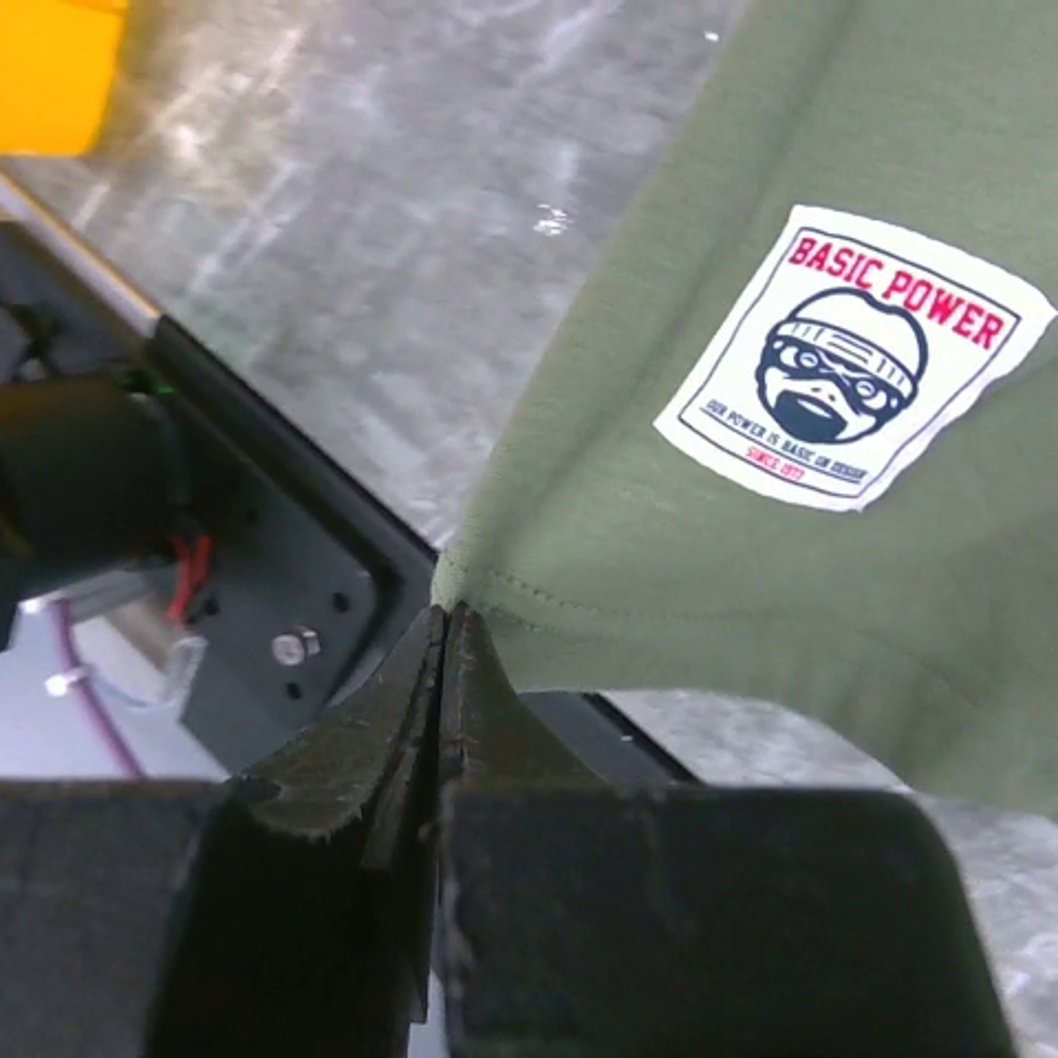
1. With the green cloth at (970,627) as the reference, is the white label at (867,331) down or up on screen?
up
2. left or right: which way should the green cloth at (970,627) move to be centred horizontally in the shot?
left
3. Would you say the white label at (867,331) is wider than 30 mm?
Yes
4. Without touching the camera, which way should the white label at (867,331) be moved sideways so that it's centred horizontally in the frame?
left
